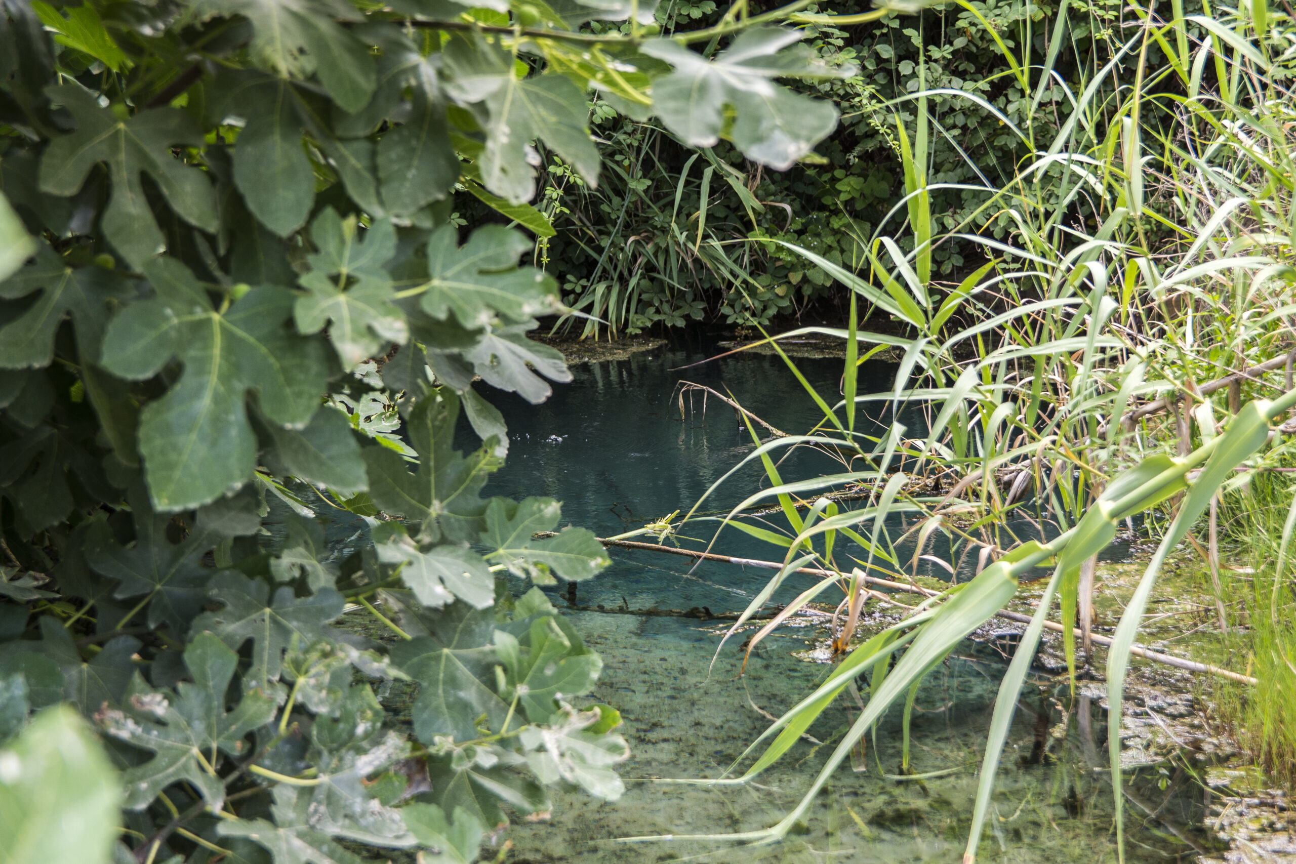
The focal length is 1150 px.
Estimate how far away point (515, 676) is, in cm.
98.3
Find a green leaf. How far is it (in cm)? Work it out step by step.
Location: (211, 382)
Edges: (191, 274), (198, 504)
Size in pixels = sqrt((198 - 191)^2 + (504 - 274)^2) = 230 px
True size ≈ 17.0 cm
Distance from the camera = focal length * true size / size in pixels = 1150 * 17.0 / 230 = 85.0 cm
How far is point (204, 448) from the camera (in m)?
0.837
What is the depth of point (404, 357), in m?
1.054
